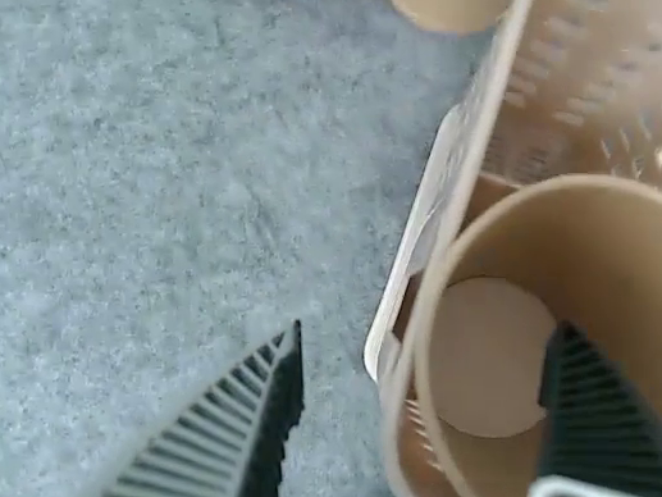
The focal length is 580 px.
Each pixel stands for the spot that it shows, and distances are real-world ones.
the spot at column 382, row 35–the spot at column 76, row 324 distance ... 218 mm
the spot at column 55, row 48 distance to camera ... 314 mm
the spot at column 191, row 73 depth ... 312 mm
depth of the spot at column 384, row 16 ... 303 mm
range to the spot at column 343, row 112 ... 304 mm
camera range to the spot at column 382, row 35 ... 304 mm
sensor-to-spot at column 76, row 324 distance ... 304 mm
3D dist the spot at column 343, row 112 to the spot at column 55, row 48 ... 157 mm
